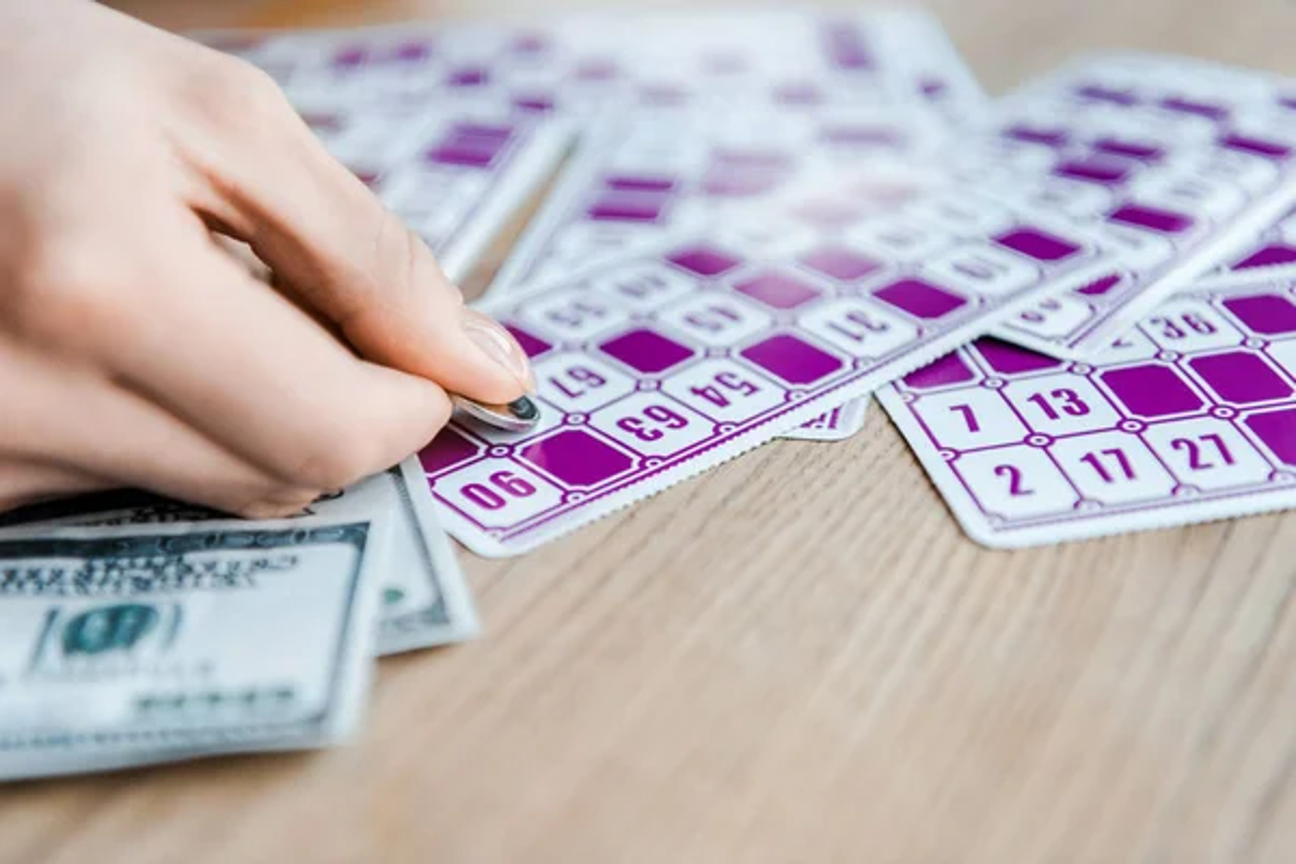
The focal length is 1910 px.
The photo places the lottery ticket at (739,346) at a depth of 330mm.
